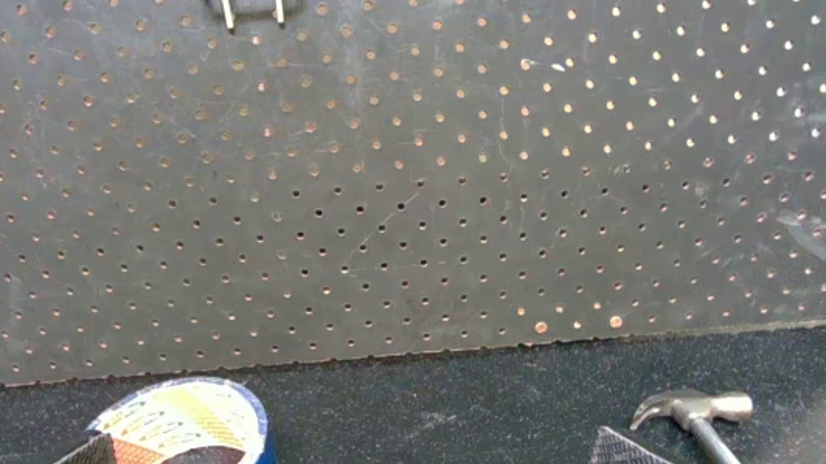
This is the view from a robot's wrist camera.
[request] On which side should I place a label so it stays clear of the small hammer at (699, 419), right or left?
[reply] left
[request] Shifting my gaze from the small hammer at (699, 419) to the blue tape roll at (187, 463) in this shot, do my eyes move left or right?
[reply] left
